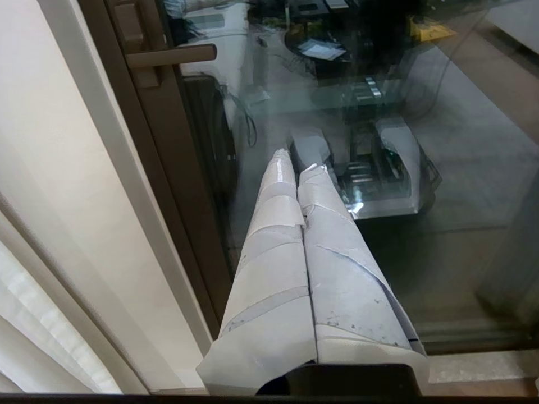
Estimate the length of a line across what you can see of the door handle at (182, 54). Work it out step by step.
Real size ≈ 11.8 cm
Endpoints: (127, 61), (217, 51)
Apparent size = √((217 - 127)² + (61 - 51)²) = 91 px
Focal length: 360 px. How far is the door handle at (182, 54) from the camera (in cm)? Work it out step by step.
Depth = focal length · real size / apparent size = 360 · 11.8 / 91 = 46.7 cm
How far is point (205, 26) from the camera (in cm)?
49.5
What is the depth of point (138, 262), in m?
0.633
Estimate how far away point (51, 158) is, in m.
0.477
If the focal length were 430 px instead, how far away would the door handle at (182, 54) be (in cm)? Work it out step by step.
Depth = focal length · real size / apparent size = 430 · 11.8 / 91 = 55.8 cm
